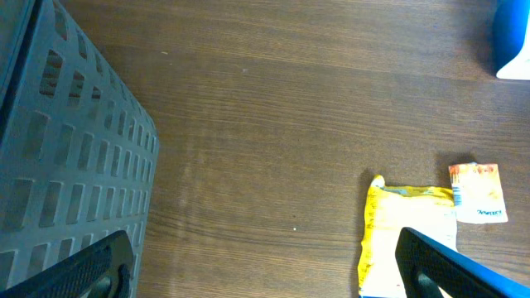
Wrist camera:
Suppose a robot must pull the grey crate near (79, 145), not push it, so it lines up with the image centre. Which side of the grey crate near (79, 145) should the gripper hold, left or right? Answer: Right.
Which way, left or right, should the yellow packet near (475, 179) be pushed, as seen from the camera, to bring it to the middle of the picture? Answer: Left.
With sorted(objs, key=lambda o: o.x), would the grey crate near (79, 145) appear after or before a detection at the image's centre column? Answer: Before.
